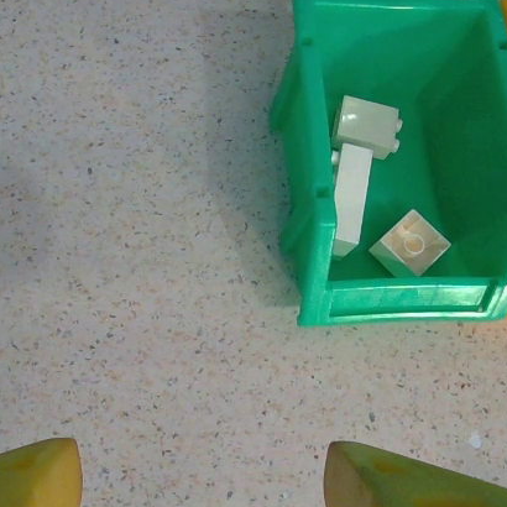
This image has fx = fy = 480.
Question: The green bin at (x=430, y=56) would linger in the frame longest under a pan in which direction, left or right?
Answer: Right.

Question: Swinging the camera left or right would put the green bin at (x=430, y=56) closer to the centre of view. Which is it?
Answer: Right.

